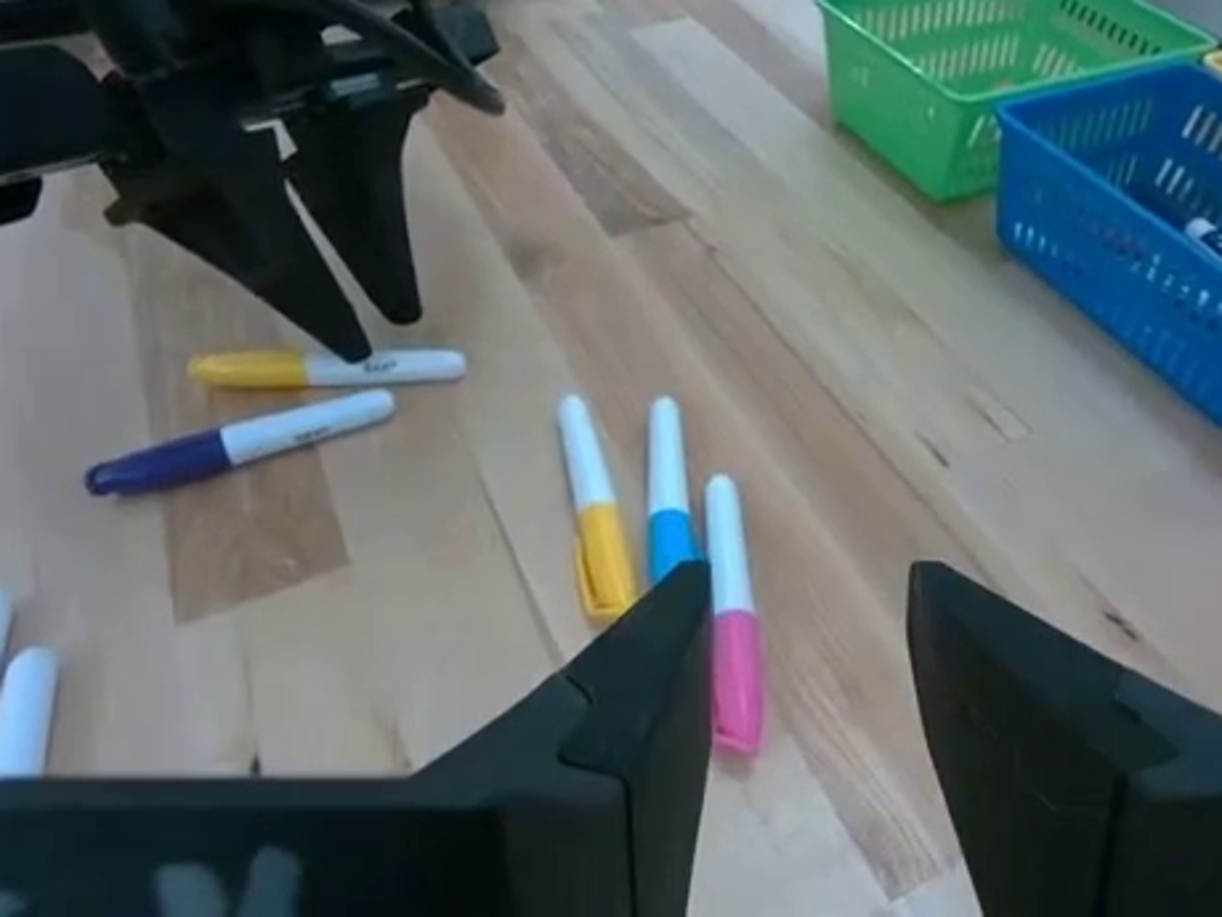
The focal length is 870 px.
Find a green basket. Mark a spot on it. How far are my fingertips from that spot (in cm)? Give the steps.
Where the fingertips would meet: pixel (813, 590), depth: about 10.9 cm
Green basket: pixel (947, 41), depth: about 44.6 cm
Forward = object depth - fingertip depth = 44.6 - 10.9 = 33.7 cm
Right of the fingertips: about 10.2 cm
Down from the fingertips: about -22.7 cm
Total distance = sqrt(forward^2 + right^2 + down^2) = sqrt(33.7^2 + 10.2^2 + (-22.7)^2) = 41.9 cm
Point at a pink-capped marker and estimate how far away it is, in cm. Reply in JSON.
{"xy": [739, 692], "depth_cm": 21.9}
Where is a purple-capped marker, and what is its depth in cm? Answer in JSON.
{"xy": [197, 455], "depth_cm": 26.0}
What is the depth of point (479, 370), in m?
0.304
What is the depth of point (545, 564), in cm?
25.3
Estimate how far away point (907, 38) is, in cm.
43.4
